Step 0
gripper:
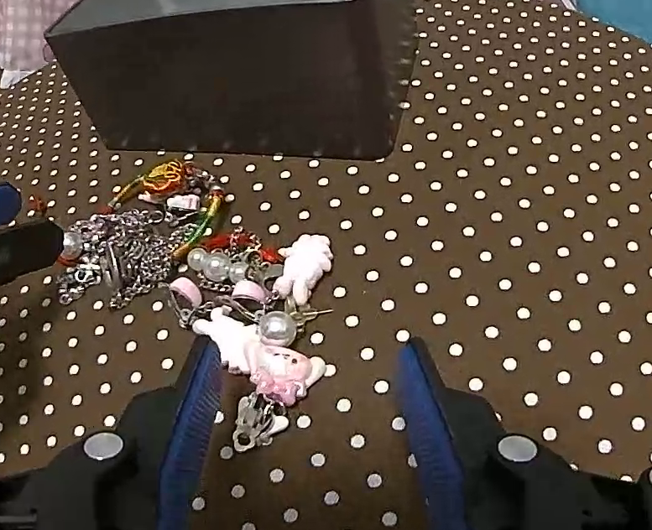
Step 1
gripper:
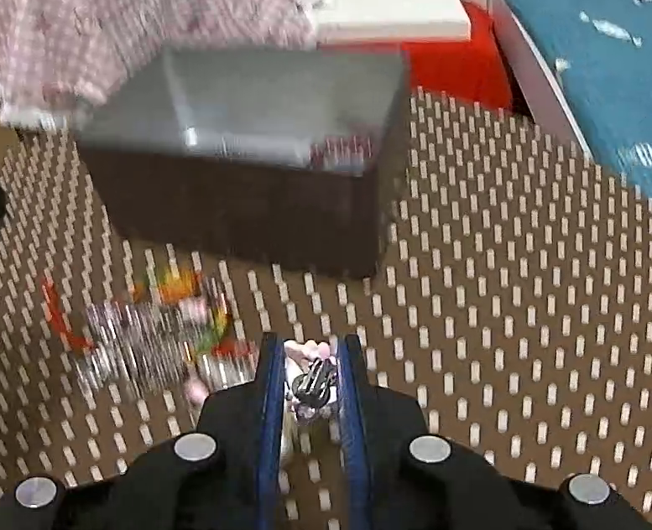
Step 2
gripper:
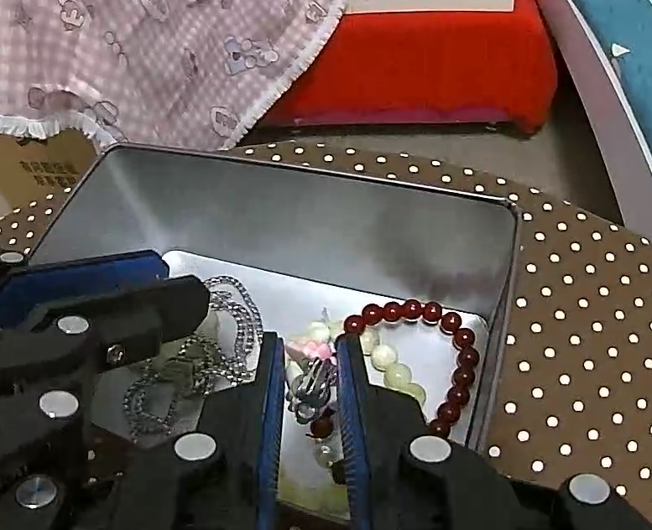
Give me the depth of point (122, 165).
17.7 cm
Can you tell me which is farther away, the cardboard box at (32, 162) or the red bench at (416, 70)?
the red bench
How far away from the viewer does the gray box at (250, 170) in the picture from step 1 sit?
19.6 cm
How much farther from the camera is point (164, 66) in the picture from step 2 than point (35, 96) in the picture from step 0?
52.3 cm
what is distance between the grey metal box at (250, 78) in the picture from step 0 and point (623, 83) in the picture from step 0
16.7 cm
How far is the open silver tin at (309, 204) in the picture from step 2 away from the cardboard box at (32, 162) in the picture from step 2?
94.4 cm
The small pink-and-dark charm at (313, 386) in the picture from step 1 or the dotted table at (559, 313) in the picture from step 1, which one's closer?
the small pink-and-dark charm
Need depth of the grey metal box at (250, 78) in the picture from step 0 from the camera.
17.7 cm
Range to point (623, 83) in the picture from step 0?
19.9 cm
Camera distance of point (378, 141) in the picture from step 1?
18.9 cm
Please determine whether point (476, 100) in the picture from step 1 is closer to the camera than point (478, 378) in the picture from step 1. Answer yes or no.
no
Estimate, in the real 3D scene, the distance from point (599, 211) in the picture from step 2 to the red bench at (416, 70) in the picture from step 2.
52.7 cm
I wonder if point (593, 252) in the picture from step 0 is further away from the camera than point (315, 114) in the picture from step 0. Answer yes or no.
no
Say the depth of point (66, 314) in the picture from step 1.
23.4 cm
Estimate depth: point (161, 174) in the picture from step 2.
17.8 cm
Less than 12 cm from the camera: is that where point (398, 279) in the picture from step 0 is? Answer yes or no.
no
